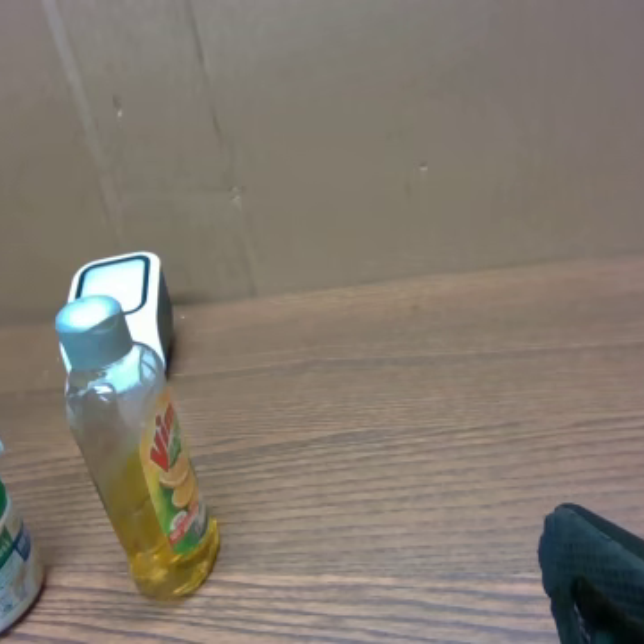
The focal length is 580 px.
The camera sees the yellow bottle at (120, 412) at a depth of 26.9 cm.
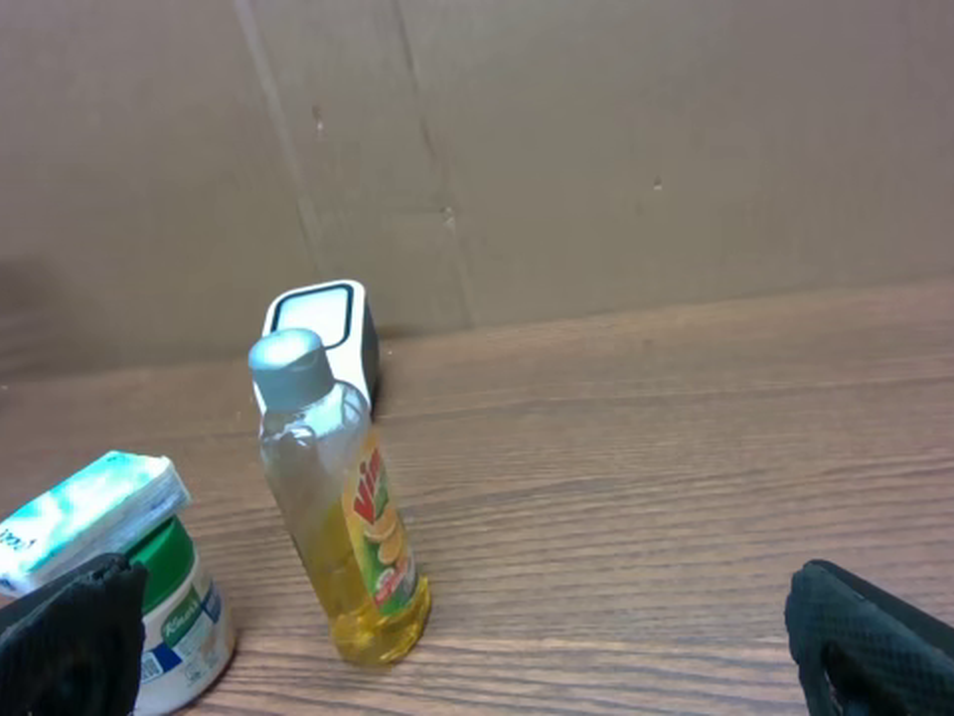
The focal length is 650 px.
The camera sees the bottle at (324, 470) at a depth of 26.4 cm.
